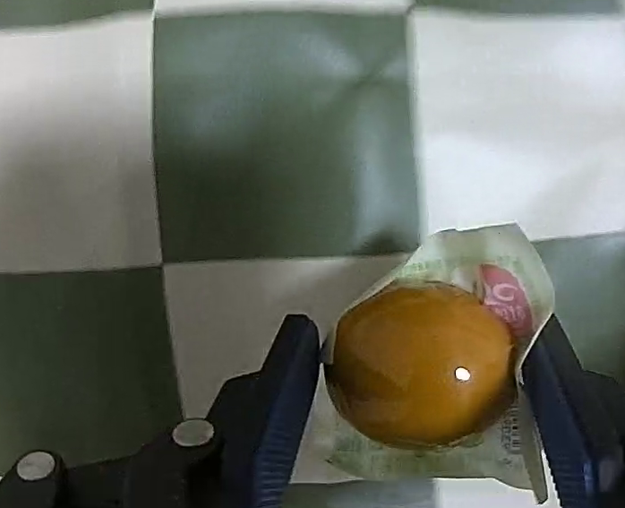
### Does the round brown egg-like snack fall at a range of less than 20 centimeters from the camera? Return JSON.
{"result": true}

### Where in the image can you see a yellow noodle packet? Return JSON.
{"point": null}

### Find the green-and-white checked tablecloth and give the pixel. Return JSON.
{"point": [269, 131]}

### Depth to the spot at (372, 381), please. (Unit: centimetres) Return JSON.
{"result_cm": 10.7}

